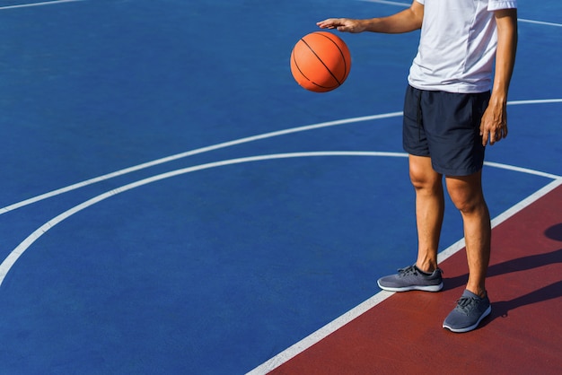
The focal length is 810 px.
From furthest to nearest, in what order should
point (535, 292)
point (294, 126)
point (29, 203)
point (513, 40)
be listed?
1. point (294, 126)
2. point (29, 203)
3. point (535, 292)
4. point (513, 40)

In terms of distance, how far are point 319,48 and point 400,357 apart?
7.81 ft

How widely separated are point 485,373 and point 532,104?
527 centimetres

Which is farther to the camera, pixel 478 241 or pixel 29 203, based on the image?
pixel 29 203

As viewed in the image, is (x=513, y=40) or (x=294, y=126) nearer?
(x=513, y=40)

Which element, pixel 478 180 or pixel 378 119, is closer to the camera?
pixel 478 180

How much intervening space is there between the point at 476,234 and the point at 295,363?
4.28ft

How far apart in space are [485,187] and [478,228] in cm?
227

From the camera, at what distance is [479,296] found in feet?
16.1

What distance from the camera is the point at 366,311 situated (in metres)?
5.04

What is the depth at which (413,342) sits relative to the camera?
4.71 meters

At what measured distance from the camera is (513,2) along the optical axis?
167 inches

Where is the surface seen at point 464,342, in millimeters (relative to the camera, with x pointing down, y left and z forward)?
(904, -1071, 4727)

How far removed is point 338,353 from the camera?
15.1ft

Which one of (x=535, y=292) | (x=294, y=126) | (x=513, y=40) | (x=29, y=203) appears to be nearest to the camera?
(x=513, y=40)

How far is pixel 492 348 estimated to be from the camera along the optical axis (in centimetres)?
467

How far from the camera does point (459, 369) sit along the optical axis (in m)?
4.48

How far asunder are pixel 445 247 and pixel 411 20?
68.2 inches

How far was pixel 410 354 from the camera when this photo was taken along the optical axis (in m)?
4.60

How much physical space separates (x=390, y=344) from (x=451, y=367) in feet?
1.25

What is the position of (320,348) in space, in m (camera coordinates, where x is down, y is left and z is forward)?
(0.93, -0.22, 4.66)

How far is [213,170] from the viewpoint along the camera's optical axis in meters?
7.28

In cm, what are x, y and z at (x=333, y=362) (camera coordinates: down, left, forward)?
(98, -29, 452)
